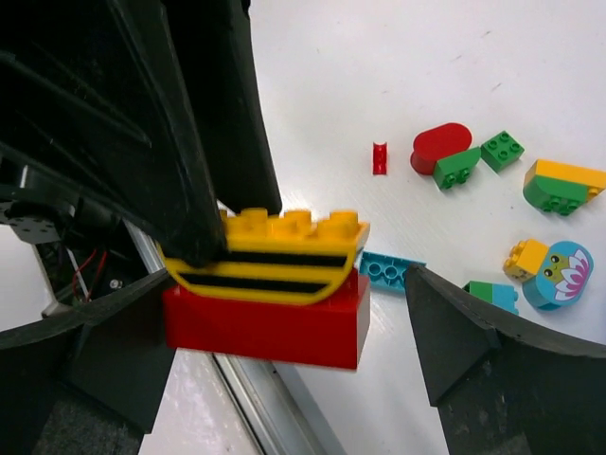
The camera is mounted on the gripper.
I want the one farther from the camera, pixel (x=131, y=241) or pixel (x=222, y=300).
Pixel (x=131, y=241)
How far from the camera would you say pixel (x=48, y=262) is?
0.443m
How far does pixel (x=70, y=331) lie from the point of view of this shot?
0.080m
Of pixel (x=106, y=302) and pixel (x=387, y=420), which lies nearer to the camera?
Pixel (x=106, y=302)
